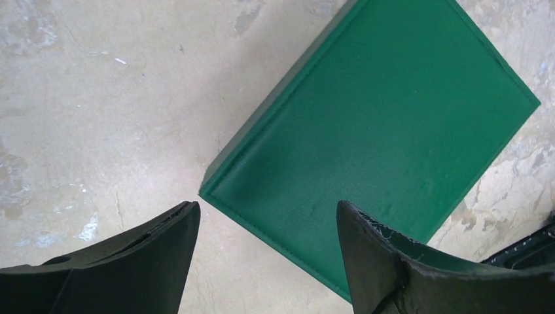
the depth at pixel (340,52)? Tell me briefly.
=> Maybe 194 mm.
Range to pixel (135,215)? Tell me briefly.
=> Approximately 269 mm.
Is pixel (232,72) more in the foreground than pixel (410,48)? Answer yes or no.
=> No.
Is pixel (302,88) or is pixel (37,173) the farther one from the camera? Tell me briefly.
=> Pixel (37,173) lies farther out.
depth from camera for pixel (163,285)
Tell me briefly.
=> The camera is 102 mm from pixel (163,285).
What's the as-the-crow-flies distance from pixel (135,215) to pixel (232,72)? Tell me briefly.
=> Looks like 165 mm.
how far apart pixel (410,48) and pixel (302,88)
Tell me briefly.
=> Looks like 86 mm.
